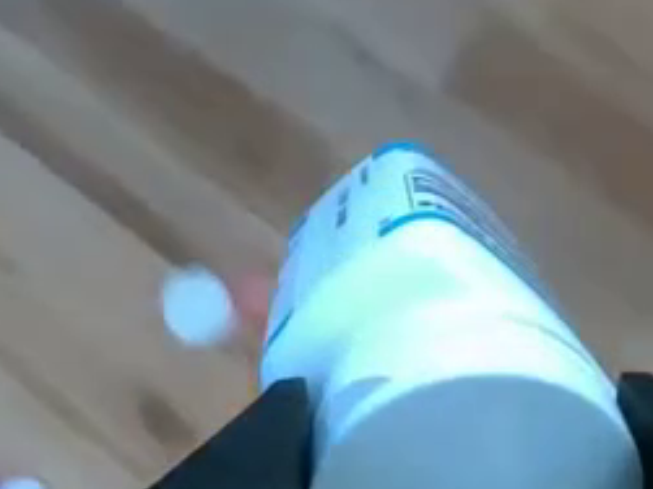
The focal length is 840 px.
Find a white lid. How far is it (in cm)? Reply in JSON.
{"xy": [201, 318], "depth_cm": 31.8}
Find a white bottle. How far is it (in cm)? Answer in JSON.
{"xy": [479, 477], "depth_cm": 8.8}
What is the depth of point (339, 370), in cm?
9.7
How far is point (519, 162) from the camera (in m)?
0.337
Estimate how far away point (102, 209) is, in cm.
39.7
